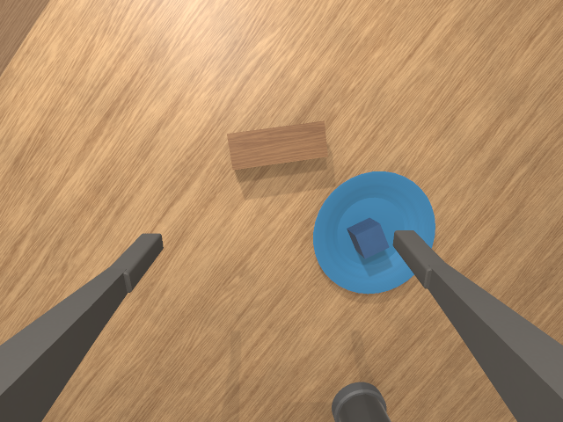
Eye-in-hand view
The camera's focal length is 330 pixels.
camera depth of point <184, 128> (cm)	43
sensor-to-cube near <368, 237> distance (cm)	45
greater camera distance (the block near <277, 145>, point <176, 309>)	point <176, 309>
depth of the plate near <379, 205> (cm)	48
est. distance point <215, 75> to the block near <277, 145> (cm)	13
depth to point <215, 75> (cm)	43
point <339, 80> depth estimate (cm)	44
